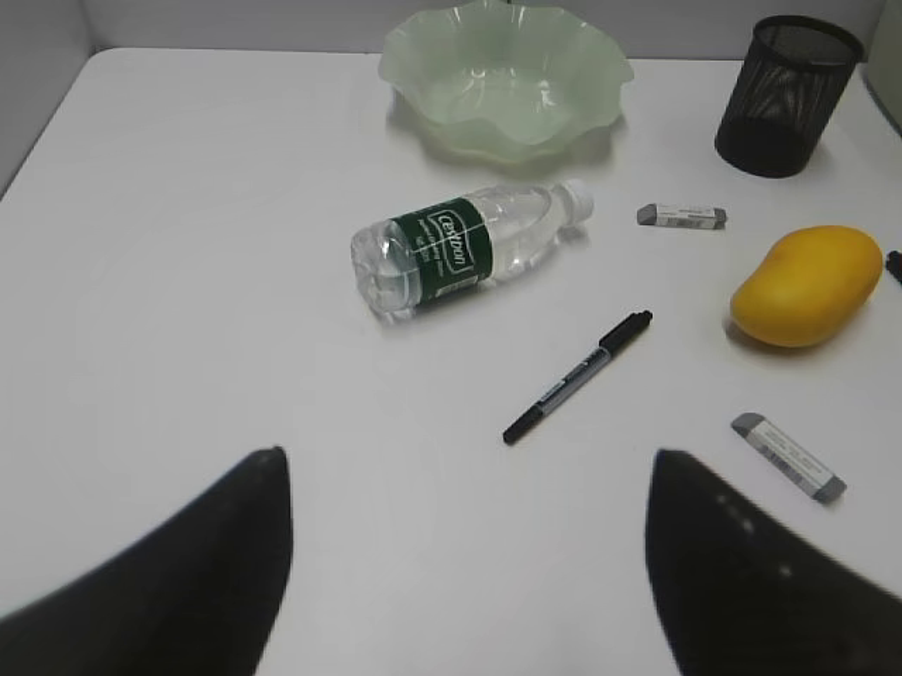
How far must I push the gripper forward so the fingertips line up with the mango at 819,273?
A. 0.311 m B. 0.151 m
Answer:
A.
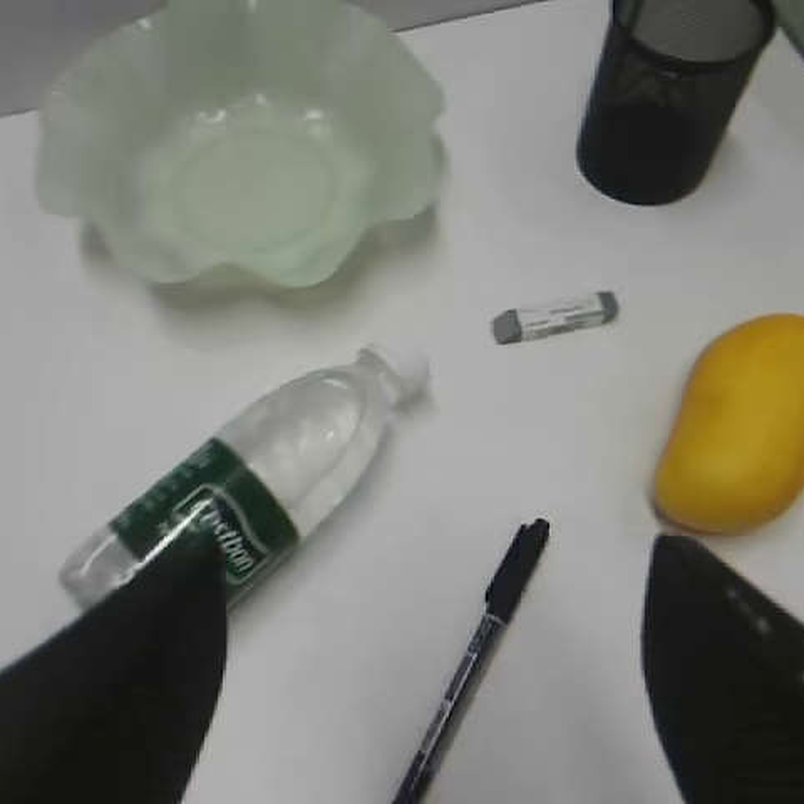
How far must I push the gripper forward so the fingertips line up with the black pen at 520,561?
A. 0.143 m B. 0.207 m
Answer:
B.
